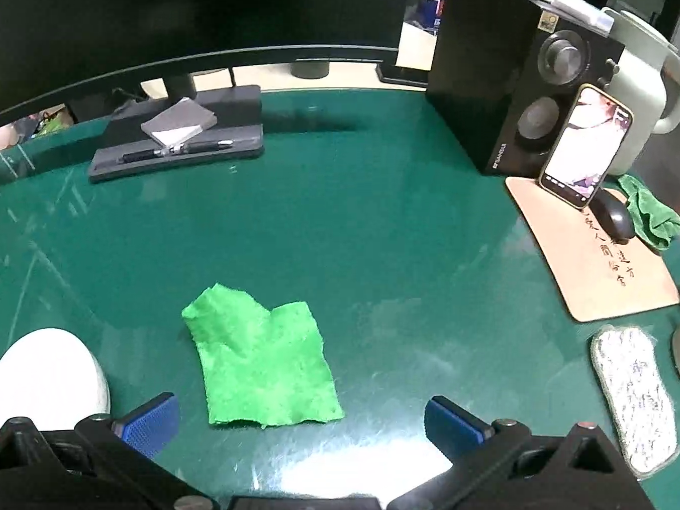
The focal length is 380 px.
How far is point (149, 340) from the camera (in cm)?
28.7
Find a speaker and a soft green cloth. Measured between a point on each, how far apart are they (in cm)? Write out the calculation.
Speaker: at (512, 62), depth ≈ 27.2 cm
Soft green cloth: at (266, 372), depth ≈ 26.8 cm
Difference across the image ≈ 37.7 cm
Depth difference = 27.2 − 26.8 = 0.4 cm
Total distance = √(difference across the image² + depth difference²) = √(37.7² + 0.4²) = 37.7 cm
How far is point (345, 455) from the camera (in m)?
0.244
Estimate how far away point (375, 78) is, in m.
0.587
